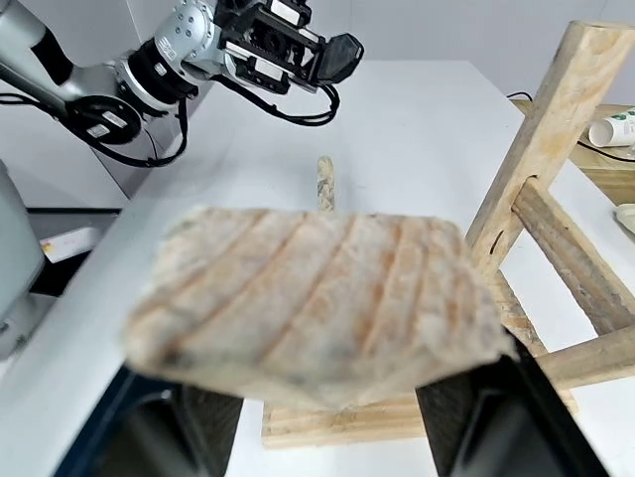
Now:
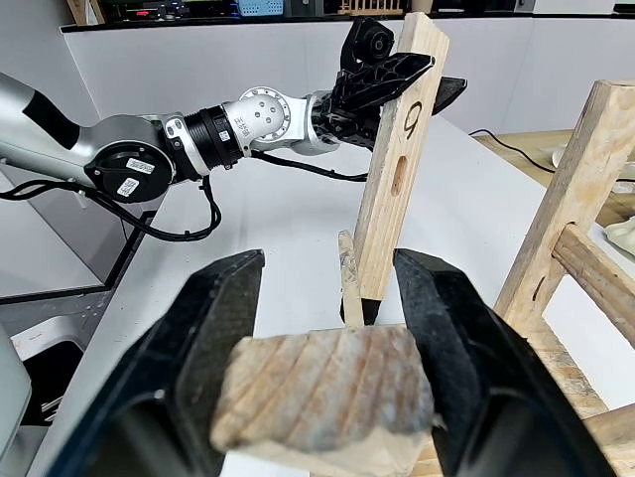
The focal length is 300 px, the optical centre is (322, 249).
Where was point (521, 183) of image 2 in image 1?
hidden
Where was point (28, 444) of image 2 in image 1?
[39, 306]
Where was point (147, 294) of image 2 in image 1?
[154, 205]
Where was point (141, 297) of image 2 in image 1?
[149, 207]
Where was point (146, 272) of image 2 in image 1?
[156, 186]
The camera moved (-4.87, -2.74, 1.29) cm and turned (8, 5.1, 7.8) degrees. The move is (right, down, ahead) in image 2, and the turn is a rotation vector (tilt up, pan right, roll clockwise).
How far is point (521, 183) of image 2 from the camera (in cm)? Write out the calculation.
Same point in image 1: hidden, so can't triangulate
Depth by eye ≈ 60.1 cm
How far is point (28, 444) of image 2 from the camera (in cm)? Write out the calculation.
Same point in image 1: (39, 306)
Lens distortion: too large to triangulate
Depth by eye ≈ 25.1 cm
